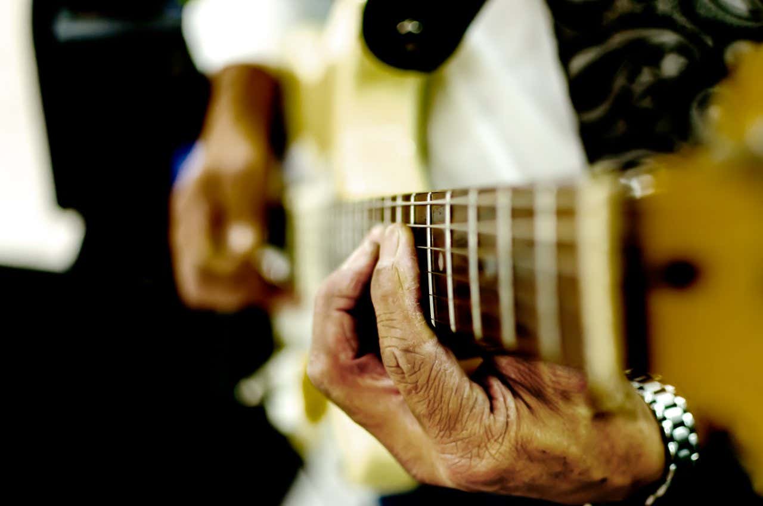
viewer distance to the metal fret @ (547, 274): 0.132 meters
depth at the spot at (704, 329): 0.120 meters
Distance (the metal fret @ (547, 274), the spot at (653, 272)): 0.023 meters
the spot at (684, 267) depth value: 0.118 meters
